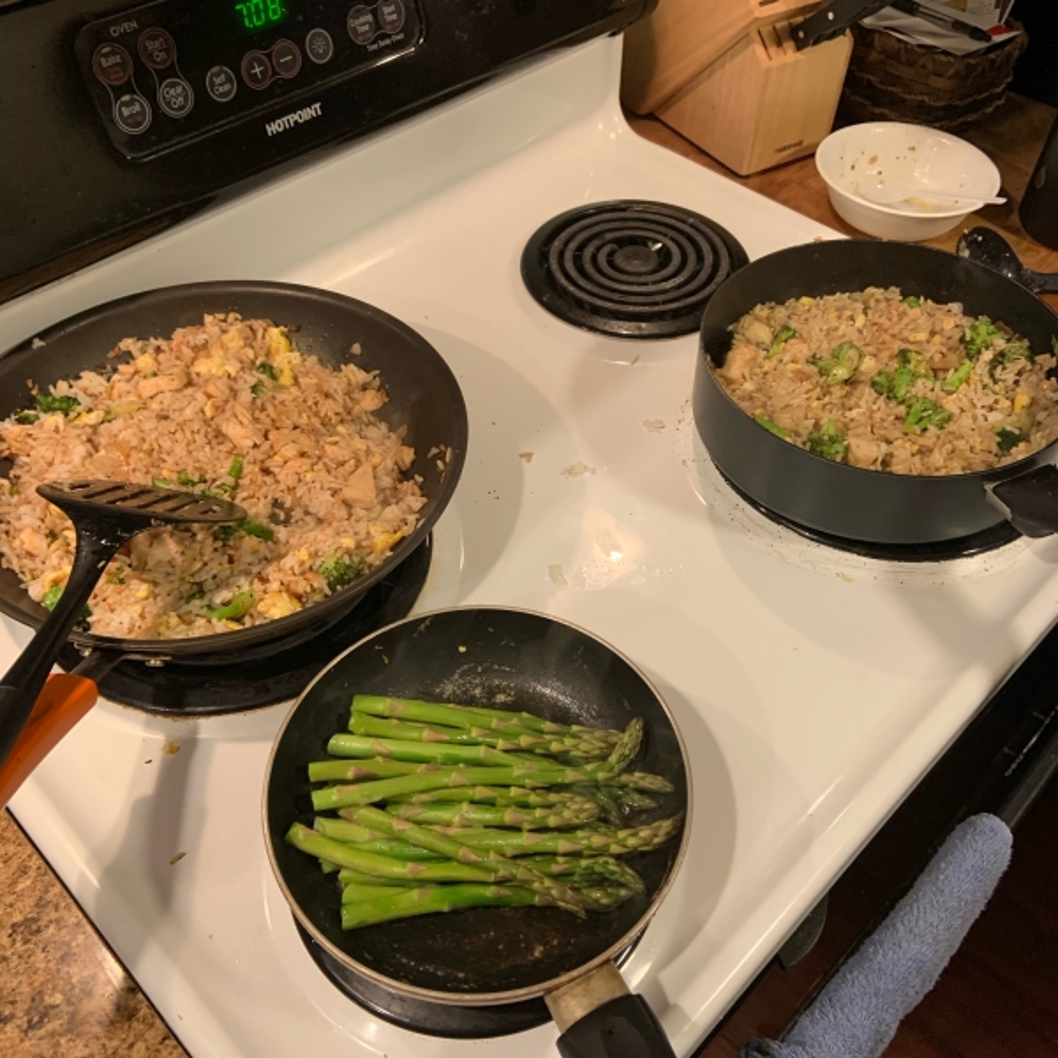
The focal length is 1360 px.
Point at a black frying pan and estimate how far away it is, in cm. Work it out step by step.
Position in the image: (491, 933)
Opposite edges: (420, 616), (568, 1057)
Size in the image = sqrt((568 - 420)^2 + (1057 - 616)^2) = 465 px
Physical size: about 27.1 cm
Depth = focal length * physical size / size in the image = 1360 * 27.1 / 465 = 79.3 cm
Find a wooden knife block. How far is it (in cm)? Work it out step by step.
Position in the image: (762, 99)
Opposite edges: (681, 133), (847, 64)
Size in the image = sqrt((847 - 681)^2 + (133 - 64)^2) = 180 px
Physical size: about 16.4 cm
Depth = focal length * physical size / size in the image = 1360 * 16.4 / 180 = 123.9 cm
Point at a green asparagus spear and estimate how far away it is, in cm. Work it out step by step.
Position in the image: (439, 783)
Opposite edges: (312, 797), (581, 773)
Size in the image = sqrt((581 - 312)^2 + (797 - 773)^2) = 270 px
Physical size: about 16.0 cm
Depth = focal length * physical size / size in the image = 1360 * 16.0 / 270 = 80.6 cm
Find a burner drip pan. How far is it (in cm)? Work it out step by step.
Position in the image: (893, 549)
Opposite edges: (720, 475), (1020, 538)
Size in the image = sqrt((1020 - 720)^2 + (538 - 475)^2) = 307 px
Physical size: about 21.2 cm
Depth = focal length * physical size / size in the image = 1360 * 21.2 / 307 = 93.9 cm
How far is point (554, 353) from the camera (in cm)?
107.6
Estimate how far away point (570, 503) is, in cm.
97.1
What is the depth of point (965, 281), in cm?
101.8
